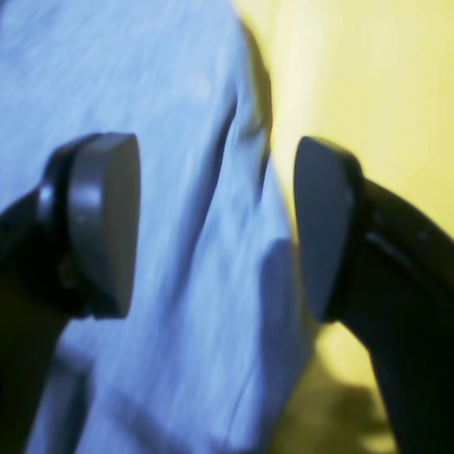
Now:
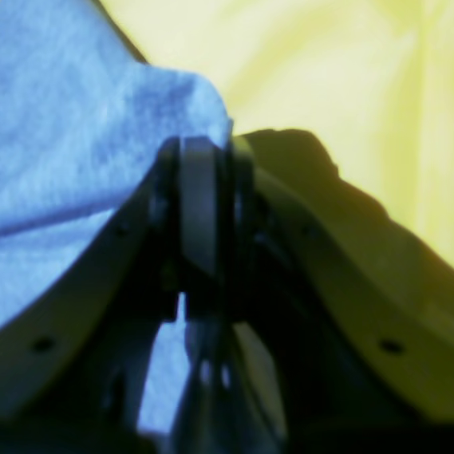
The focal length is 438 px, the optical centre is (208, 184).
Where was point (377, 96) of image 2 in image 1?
out of view
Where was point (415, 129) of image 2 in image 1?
out of view
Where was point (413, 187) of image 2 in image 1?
out of view
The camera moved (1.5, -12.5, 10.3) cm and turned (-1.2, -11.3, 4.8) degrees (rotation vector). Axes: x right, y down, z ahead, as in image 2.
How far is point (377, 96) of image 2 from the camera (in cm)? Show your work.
Match in image 1: out of view, so can't triangulate
Depth by eye ≈ 15.4 cm
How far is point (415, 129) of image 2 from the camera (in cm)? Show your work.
Match in image 1: out of view, so can't triangulate
Depth by eye ≈ 14.6 cm
